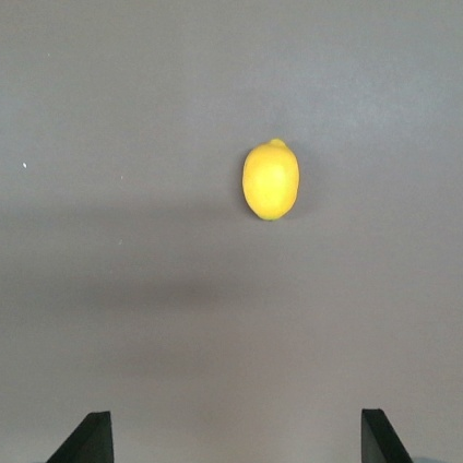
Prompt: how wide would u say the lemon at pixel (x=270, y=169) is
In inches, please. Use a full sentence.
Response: The lemon at pixel (x=270, y=169) has a width of 2.4 in.

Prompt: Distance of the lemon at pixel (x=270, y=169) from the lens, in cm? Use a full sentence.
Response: In this image, the depth of the lemon at pixel (x=270, y=169) is roughly 45.7 cm.

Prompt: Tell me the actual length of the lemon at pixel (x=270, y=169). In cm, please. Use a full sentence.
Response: The longest measurement of the lemon at pixel (x=270, y=169) is around 8.8 cm.

